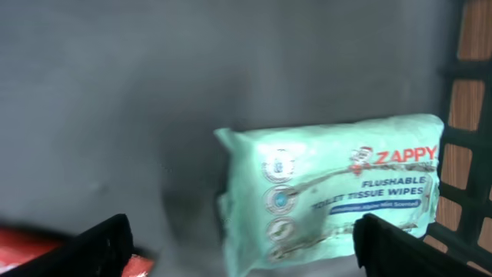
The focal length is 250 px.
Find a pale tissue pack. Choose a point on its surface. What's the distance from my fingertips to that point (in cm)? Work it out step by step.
Where the fingertips would meet: pixel (244, 227), depth ≈ 9.5 cm
Pale tissue pack: pixel (317, 175), depth ≈ 10.7 cm
Forward = object depth - fingertip depth = 10.7 - 9.5 = 1.2 cm
Right of the fingertips ≈ 3.1 cm
Down from the fingertips ≈ -1.8 cm
Total distance = √(forward² + right² + down²) = √(1.2² + 3.1² + (-1.8)²) = 3.8 cm
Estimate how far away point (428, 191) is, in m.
0.124
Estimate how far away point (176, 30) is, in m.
0.099
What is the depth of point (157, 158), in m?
0.113
